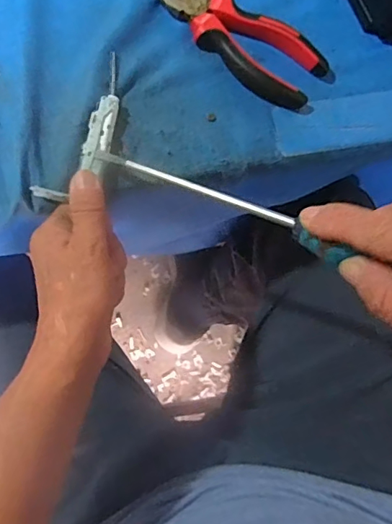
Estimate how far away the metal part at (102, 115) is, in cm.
36.5
